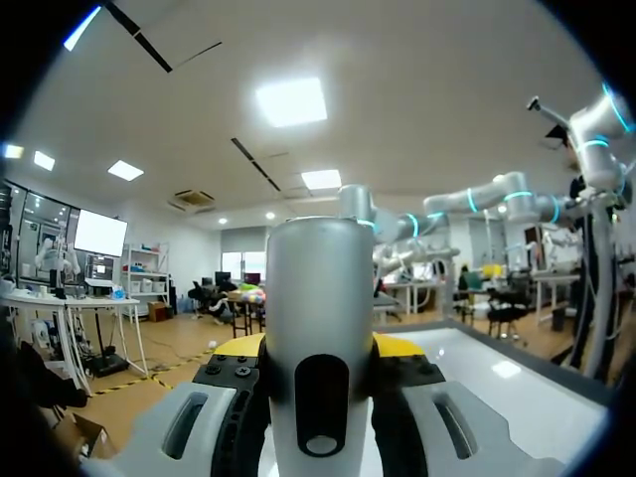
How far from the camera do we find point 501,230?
12.146 feet

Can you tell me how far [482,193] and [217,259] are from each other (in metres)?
6.265

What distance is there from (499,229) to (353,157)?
398.8cm

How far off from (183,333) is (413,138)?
451.1cm

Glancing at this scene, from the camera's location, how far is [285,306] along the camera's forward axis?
7.8 centimetres

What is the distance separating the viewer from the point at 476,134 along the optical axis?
1.920 m

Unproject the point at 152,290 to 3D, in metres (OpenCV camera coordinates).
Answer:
(-3.600, 0.947, 3.296)

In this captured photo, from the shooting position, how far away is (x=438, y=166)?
285.5cm

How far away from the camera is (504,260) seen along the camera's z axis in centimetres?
359.0

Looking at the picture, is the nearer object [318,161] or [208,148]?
[208,148]

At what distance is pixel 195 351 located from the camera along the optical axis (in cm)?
207.5

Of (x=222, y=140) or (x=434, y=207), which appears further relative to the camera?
(x=222, y=140)

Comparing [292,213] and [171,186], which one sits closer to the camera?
[171,186]

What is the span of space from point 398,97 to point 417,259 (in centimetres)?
160.9

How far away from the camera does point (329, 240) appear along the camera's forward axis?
8.0cm

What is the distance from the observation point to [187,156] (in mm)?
2294

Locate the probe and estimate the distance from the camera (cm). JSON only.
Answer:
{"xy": [308, 329], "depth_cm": 7.4}

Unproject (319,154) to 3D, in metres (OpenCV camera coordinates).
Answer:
(-0.050, -1.260, 2.716)
